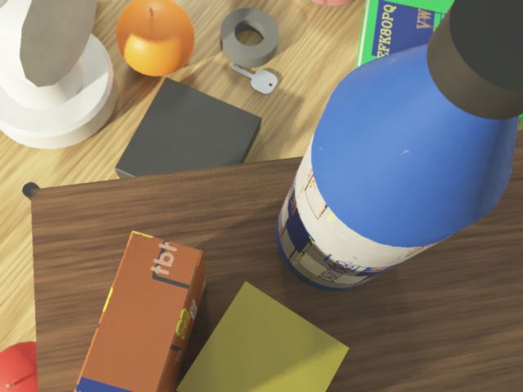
**Compute the depth of pixel (x=118, y=172) in camera coordinates.
A) 49.0 cm
B) 104.0 cm**
A

**Depth of the bottle at (x=408, y=149) from the viewer?
A) 14.3 cm
B) 9.5 cm**
A

**Need depth of the key at (x=259, y=80) from the camera.
A) 54.9 cm
B) 103.5 cm
C) 195.1 cm
D) 367.7 cm**
A

